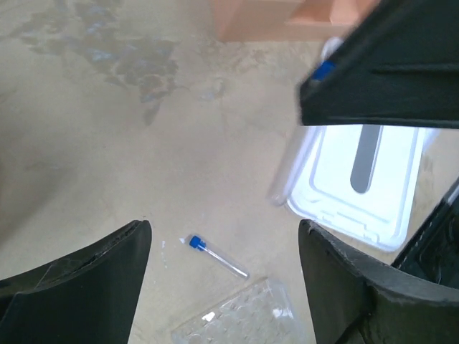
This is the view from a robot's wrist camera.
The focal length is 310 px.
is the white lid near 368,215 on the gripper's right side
yes

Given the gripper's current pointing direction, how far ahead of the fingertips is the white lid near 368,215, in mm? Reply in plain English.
The approach-axis offset between the TCP and the white lid near 368,215 is 173 mm.

